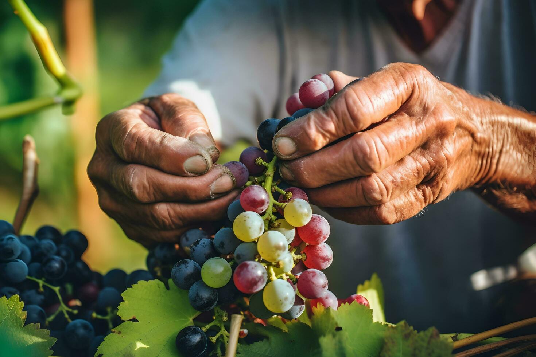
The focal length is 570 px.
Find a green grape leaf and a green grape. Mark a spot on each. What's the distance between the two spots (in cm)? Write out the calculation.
Green grape leaf: at (374, 296), depth ≈ 47.0 cm
Green grape: at (279, 296), depth ≈ 35.4 cm
Gap across the image ≈ 8.4 cm
Depth gap = 47.0 - 35.4 = 11.6 cm
Straight-line distance = √(gap across the image² + depth gap²) = √(8.4² + 11.6²) = 14.3 cm
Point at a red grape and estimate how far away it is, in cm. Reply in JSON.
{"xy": [249, 277], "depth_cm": 35.3}
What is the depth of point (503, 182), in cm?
60.2
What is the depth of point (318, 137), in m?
0.415
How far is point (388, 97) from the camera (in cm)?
43.0
